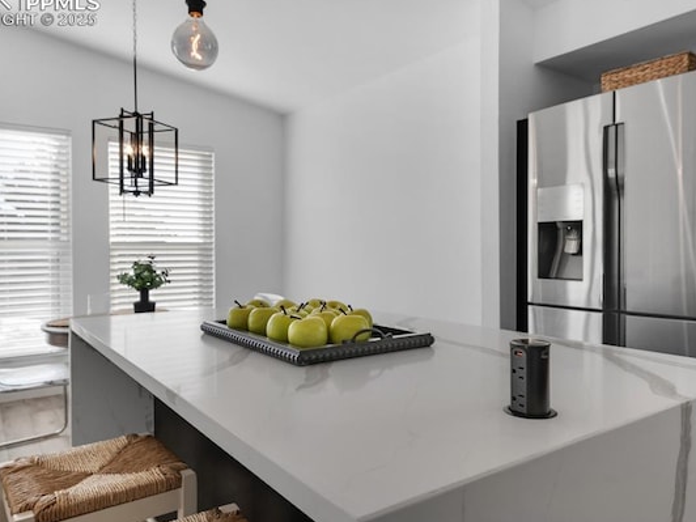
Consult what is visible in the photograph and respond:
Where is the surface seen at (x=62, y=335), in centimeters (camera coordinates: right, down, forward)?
(-173, 45, 340)

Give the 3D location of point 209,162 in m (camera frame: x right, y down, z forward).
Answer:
(-1.34, -0.95, 5.40)

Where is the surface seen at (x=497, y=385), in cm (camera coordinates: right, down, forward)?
(29, 24, 109)

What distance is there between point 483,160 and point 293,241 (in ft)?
9.17

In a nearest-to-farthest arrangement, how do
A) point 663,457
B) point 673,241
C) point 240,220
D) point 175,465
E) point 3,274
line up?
point 663,457
point 175,465
point 673,241
point 3,274
point 240,220

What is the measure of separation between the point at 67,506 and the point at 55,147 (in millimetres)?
4081

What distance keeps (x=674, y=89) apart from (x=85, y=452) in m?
2.56

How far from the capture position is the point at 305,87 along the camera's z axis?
191 inches

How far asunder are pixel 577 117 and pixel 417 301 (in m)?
1.80

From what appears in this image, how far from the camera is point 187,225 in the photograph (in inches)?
209

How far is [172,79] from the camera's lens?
5.13 metres

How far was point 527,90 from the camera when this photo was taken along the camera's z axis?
3.26 metres

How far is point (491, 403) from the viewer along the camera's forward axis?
0.95m

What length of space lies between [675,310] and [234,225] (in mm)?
4103

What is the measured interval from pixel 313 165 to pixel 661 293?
352cm

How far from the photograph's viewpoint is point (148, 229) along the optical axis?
508 centimetres

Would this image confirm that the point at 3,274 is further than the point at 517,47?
Yes

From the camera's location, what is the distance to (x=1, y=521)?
1474mm

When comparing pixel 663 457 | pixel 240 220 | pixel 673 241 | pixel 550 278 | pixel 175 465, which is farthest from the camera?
pixel 240 220

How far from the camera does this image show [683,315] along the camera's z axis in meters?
2.31

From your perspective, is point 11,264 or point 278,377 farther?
point 11,264

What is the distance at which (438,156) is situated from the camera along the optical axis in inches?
152

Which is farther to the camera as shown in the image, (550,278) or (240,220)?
(240,220)
